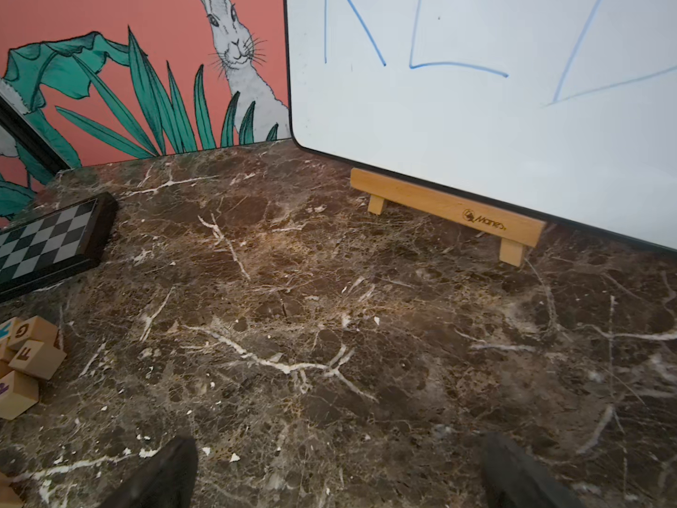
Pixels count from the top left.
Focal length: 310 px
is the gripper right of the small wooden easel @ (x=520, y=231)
Nope.
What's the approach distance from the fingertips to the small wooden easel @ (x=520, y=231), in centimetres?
18.6 cm.
